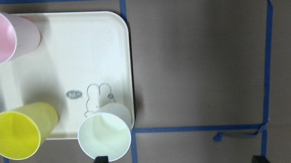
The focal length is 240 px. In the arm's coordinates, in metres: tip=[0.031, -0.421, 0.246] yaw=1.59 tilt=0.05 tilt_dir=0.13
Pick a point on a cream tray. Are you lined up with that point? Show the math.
Cream tray: at (76, 55)
Spot straight below the gripper: (171, 86)
Error right in the image: about -0.159 m
Error up in the image: about 0.058 m
Image right, in the arm's axes = (cos(yaw), sin(yaw)) = (cos(1.59), sin(1.59)) = (-0.019, 1.000)
Image up, in the arm's axes = (-sin(yaw), cos(yaw)) = (-1.000, -0.019)
Move = error right * image right + error up * image up = -0.159 * (-0.019, 1.000) + 0.058 * (-1.000, -0.019) = (-0.055, -0.160) m
New position = tip + move = (0.031, -0.421) + (-0.055, -0.160) = (-0.024, -0.581) m
Distance to move = sqrt((-0.055)^2 + (-0.160)^2) = 0.169 m
Lined up (within 0.02 m)? 0.169 >= 0.02, so no
